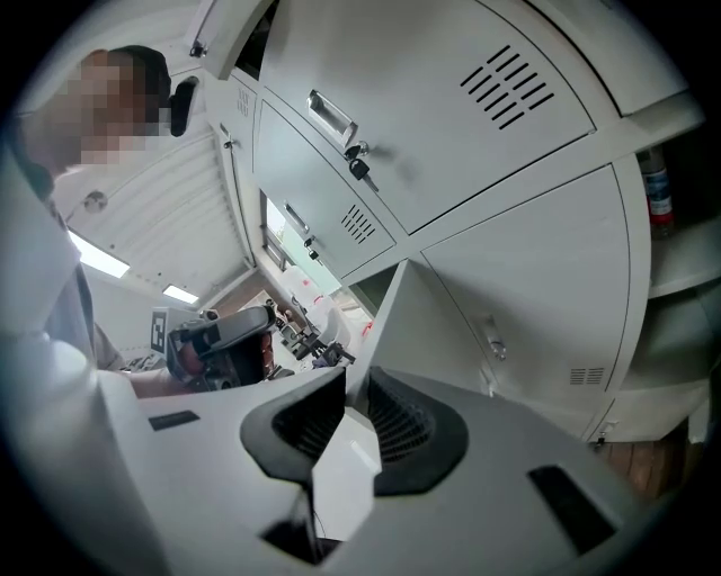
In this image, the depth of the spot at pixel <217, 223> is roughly 227.1cm.
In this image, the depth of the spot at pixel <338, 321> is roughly 136.2cm.
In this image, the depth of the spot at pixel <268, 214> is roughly 264.5cm.
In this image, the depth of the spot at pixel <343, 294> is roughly 300.6cm.
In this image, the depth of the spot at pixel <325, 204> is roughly 33.7cm.
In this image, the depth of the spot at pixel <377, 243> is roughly 31.6cm.
